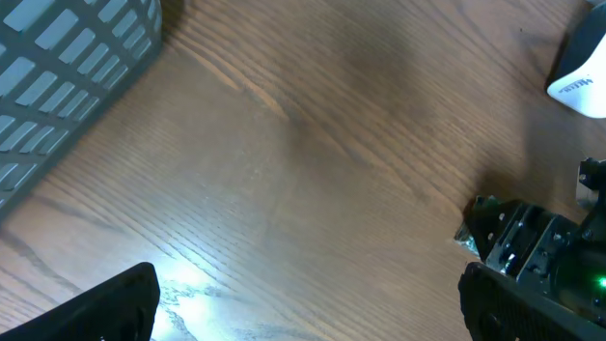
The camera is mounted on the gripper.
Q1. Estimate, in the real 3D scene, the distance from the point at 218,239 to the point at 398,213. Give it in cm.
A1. 19.5

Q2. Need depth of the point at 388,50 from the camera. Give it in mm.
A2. 364

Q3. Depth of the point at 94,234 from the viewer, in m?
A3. 0.306

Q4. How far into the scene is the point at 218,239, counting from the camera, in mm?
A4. 321

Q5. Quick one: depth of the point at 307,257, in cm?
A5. 33.1

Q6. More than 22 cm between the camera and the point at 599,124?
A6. yes

